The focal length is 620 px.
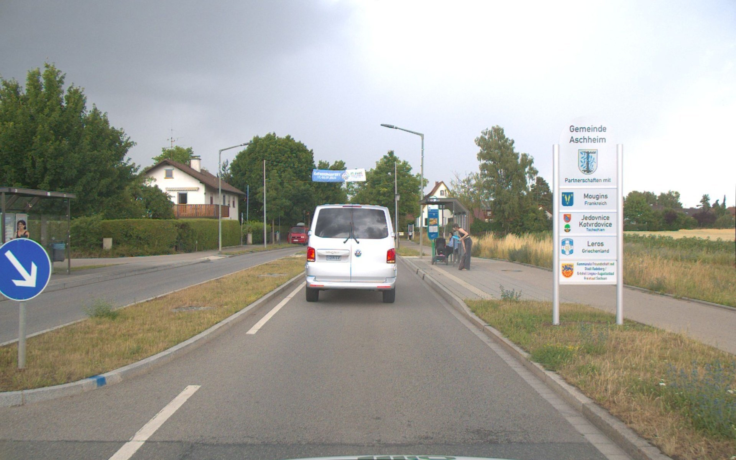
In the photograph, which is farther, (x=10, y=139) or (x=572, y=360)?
(x=10, y=139)

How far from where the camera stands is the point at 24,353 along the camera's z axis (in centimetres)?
669

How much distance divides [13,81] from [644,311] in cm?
2202

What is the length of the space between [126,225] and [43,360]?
3298 centimetres

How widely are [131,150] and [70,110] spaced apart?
2479 mm

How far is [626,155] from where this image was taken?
902 centimetres

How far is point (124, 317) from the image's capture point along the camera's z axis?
990cm

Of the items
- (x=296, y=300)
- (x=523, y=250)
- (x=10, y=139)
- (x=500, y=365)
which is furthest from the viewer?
(x=523, y=250)

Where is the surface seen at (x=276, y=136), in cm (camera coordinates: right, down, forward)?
(-1251, -1103, 7948)

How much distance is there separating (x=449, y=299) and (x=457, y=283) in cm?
270

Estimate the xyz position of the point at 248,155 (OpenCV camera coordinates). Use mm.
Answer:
(-16223, -8685, 79844)

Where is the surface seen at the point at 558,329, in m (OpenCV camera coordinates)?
(2.58, 1.38, 8.64)

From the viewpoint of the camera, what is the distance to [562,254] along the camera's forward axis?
8.91m

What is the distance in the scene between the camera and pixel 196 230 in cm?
4006

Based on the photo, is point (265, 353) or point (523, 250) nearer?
point (265, 353)

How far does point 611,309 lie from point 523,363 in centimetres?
510

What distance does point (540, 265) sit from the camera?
25.1m

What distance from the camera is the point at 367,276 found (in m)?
11.9

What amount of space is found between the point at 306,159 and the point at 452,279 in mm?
62993

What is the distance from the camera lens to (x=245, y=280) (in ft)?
57.7

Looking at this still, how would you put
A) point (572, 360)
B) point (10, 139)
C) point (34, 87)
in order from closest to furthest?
1. point (572, 360)
2. point (10, 139)
3. point (34, 87)

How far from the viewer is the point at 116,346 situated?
746 centimetres

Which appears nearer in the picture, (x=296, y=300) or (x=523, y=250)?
(x=296, y=300)
